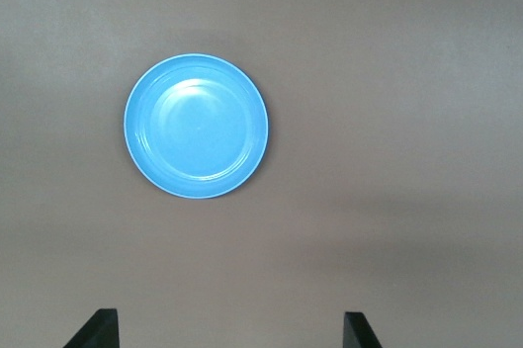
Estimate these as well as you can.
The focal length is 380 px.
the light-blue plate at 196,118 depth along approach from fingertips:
0.39 m
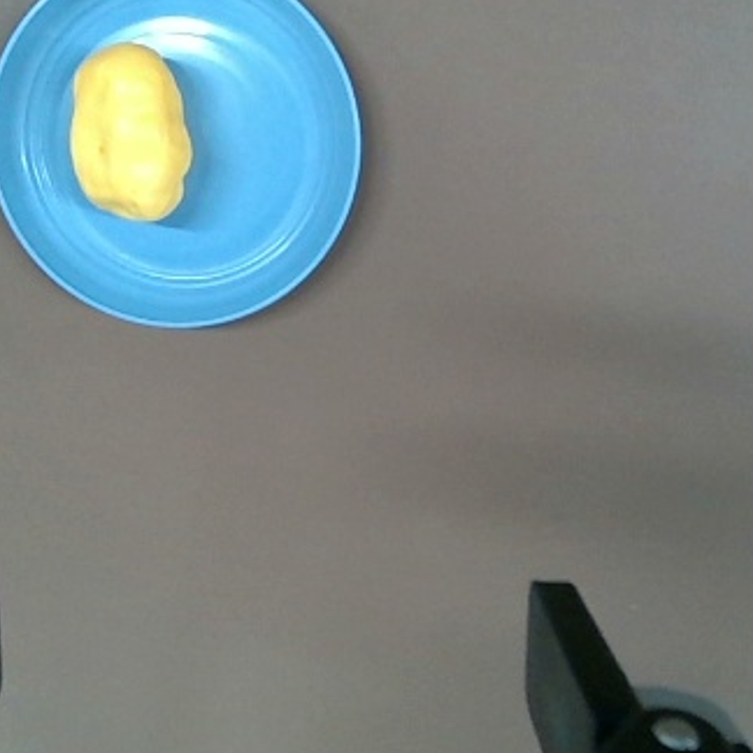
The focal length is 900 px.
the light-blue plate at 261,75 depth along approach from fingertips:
0.34 m
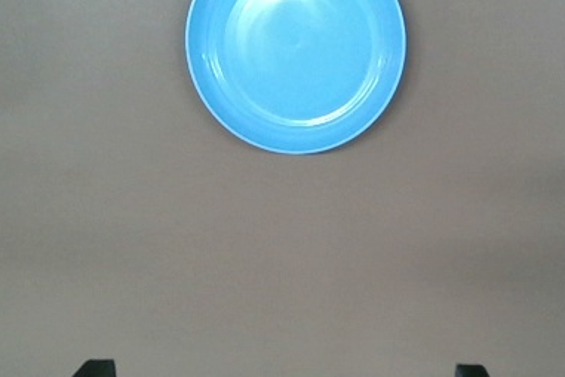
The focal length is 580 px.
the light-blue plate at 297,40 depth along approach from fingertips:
0.38 m
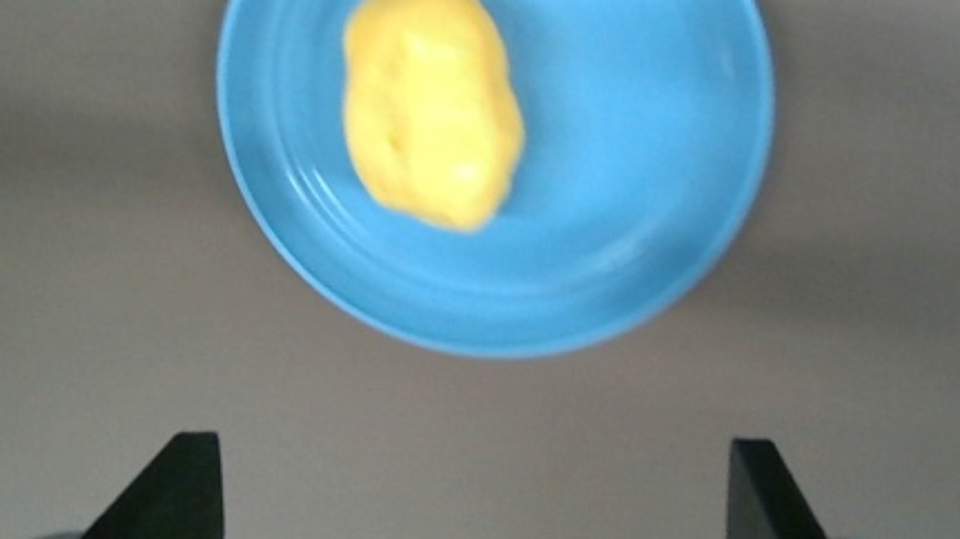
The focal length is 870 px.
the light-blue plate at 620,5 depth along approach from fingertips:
0.16 m
